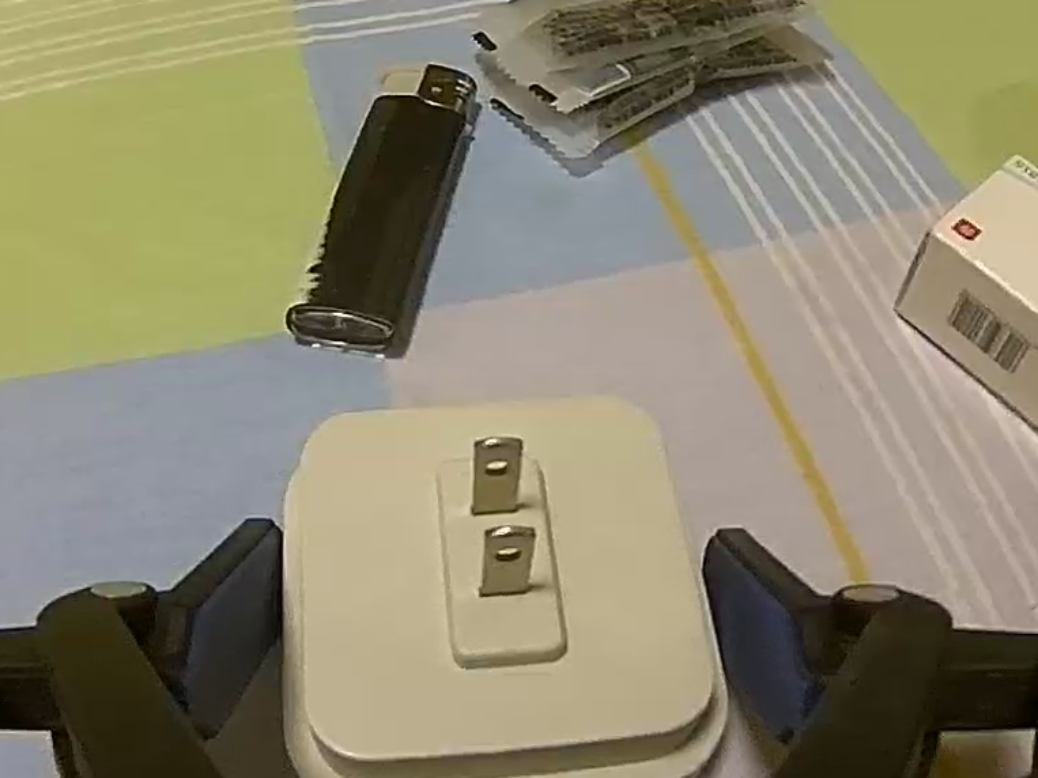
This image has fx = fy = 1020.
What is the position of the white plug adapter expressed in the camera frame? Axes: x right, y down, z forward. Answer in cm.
(0.0, 3.9, 12.9)
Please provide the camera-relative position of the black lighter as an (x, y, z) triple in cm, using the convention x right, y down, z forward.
(-2.3, -1.8, 21.2)
